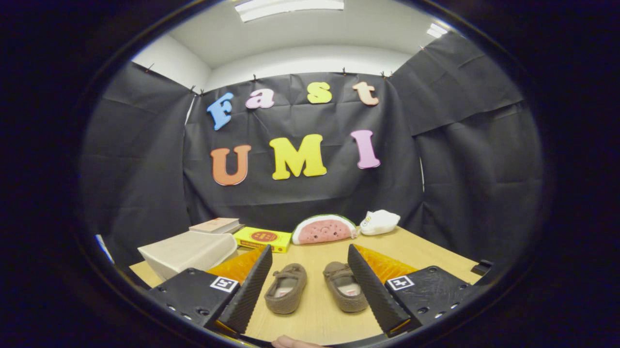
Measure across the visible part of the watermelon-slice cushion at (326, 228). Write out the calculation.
Actual size ≈ 27.7 cm
Edges: (293, 232), (354, 225)
Size in pixels = √((354 - 293)² + (232 - 225)²) = 61 px
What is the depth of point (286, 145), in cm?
103.8
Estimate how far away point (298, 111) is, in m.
1.059
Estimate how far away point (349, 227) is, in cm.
66.7
